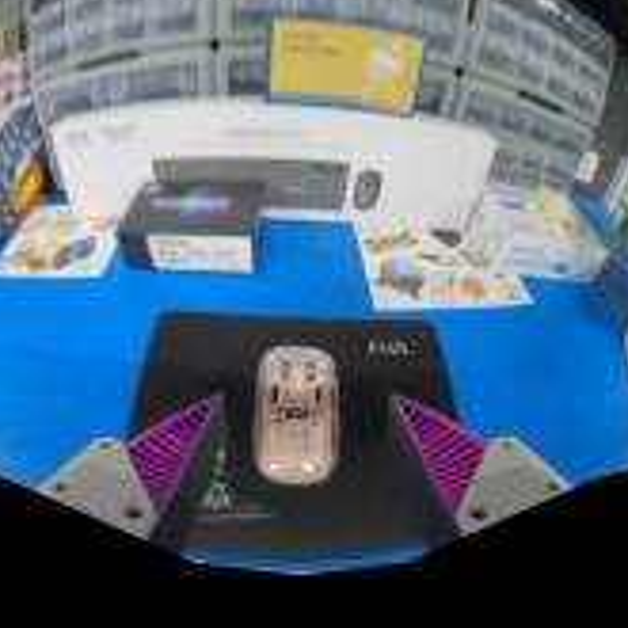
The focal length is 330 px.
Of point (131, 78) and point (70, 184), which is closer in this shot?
point (131, 78)

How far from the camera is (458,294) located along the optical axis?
0.342 metres

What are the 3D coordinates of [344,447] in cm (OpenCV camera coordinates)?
(2.3, 10.0, 23.4)

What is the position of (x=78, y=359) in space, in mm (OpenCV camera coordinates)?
(-215, 50, 249)

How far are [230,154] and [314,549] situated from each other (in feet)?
1.210

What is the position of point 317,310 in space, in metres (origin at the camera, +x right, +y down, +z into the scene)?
(0.004, -0.003, 0.314)

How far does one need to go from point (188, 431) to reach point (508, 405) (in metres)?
0.271

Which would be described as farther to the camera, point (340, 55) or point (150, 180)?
point (150, 180)

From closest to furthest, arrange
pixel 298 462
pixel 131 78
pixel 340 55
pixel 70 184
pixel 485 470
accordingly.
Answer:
1. pixel 485 470
2. pixel 298 462
3. pixel 340 55
4. pixel 131 78
5. pixel 70 184

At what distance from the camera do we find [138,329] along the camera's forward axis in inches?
10.99

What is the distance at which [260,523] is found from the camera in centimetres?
19.2

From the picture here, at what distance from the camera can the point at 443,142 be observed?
31.1 centimetres

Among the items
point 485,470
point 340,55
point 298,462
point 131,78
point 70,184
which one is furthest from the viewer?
point 70,184

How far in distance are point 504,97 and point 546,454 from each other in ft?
1.378

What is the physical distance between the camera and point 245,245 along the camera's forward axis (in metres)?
0.302

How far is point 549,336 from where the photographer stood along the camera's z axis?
0.314m

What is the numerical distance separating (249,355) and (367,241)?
0.652ft

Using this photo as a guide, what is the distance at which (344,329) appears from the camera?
30.0 cm

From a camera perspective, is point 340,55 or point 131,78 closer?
point 340,55

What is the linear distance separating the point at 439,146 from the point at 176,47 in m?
0.325

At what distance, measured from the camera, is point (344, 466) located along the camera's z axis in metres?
0.224

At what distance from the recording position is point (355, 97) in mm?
273

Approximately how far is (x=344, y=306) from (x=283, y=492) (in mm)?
181
